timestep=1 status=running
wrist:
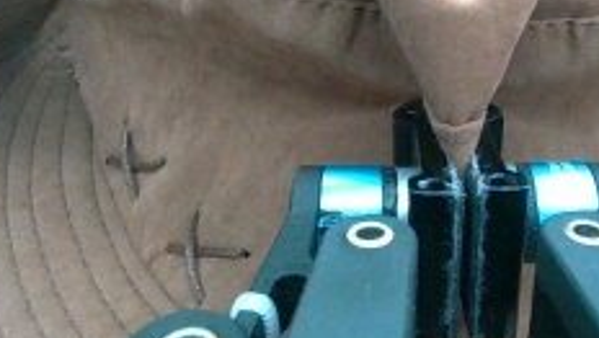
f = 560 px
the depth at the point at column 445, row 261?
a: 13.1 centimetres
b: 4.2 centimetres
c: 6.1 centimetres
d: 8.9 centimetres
d
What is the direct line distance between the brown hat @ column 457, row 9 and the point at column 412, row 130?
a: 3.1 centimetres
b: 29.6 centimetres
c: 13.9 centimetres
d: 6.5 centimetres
a
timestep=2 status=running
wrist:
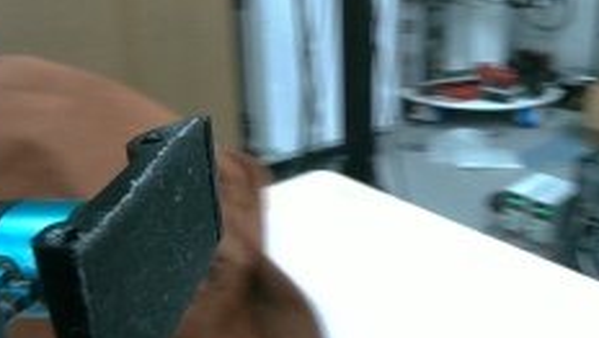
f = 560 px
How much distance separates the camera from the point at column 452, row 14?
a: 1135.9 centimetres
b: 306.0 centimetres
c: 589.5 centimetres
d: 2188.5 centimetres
b
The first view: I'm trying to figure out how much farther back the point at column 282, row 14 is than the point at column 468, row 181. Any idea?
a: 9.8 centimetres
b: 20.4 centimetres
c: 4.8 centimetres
c
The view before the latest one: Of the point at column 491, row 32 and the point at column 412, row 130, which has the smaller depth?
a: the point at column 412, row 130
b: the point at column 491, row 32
b
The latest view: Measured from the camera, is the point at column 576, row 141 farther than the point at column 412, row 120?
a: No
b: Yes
a
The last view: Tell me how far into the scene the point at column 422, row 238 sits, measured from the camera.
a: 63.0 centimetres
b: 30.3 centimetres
a
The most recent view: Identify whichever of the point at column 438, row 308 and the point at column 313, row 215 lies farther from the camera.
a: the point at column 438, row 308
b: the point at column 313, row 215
b
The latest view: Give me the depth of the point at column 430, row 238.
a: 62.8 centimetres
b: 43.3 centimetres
a
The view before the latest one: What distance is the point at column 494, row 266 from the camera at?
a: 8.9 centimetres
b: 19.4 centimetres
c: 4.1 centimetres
a
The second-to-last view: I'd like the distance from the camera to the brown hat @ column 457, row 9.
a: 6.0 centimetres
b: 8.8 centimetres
b
